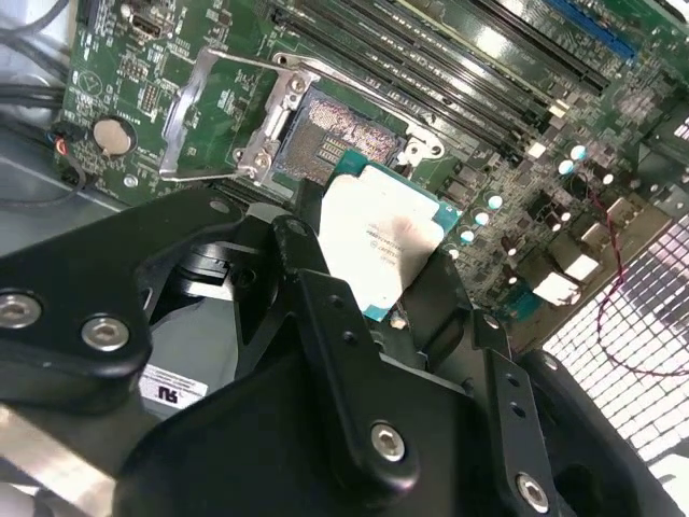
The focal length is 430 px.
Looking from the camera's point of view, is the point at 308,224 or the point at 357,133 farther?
the point at 357,133

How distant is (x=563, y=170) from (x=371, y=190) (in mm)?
150

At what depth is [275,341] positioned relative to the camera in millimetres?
92

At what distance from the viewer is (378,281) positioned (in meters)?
0.151

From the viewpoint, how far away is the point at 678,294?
0.198 metres

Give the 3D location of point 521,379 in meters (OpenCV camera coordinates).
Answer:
(0.040, 0.028, 0.095)

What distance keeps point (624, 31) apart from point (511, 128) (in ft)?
0.204

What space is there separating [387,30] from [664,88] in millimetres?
147

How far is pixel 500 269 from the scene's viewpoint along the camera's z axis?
0.916ft

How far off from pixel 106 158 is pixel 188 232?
0.193 meters

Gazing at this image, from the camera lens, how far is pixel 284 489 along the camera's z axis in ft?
0.188

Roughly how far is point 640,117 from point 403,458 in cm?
24.5

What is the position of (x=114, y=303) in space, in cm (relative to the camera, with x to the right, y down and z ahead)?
(-3.6, 0.7, 6.6)

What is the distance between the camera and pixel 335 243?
0.144 meters

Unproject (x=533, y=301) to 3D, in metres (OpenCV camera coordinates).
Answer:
(0.125, 0.029, 0.279)

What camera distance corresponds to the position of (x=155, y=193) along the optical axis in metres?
0.257

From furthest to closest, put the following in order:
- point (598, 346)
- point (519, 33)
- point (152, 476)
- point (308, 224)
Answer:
point (598, 346) > point (519, 33) > point (308, 224) > point (152, 476)

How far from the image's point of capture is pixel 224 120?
0.761 ft

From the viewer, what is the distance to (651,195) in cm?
23.2

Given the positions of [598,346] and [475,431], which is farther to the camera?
[598,346]

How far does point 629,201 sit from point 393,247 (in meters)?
0.170

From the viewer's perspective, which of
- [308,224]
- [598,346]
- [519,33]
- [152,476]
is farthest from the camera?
[598,346]

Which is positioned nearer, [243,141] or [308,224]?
[308,224]
